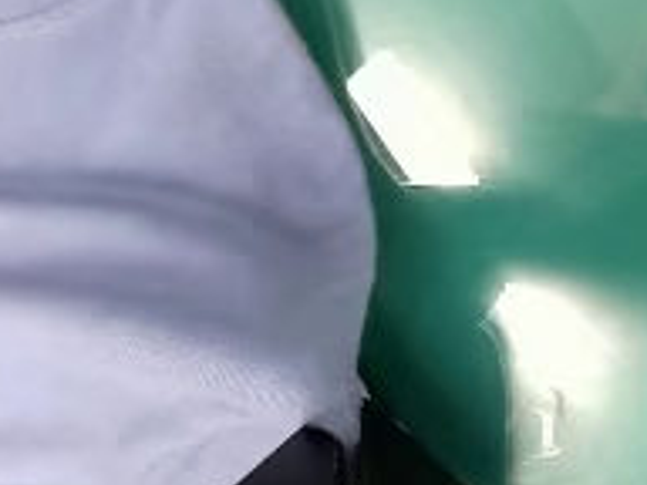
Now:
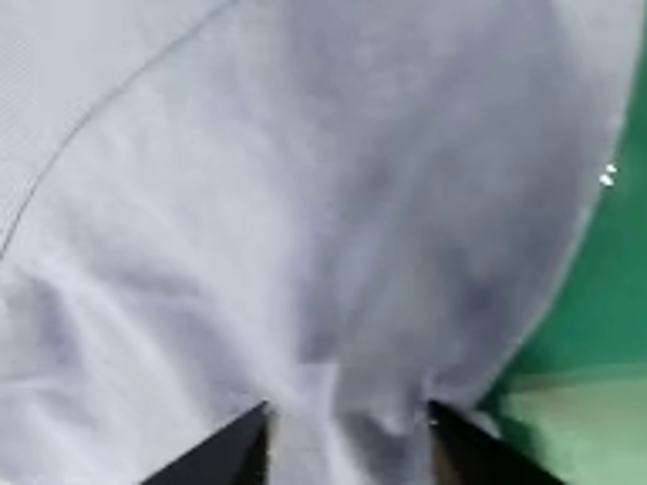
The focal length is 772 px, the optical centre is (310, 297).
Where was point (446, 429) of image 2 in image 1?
on the gripper
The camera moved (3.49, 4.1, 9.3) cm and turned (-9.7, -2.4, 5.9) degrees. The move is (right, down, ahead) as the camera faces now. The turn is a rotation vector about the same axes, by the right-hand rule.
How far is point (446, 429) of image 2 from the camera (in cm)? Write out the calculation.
Match in image 1: it moves with the camera, so can't triangulate
Depth ≈ 15.3 cm
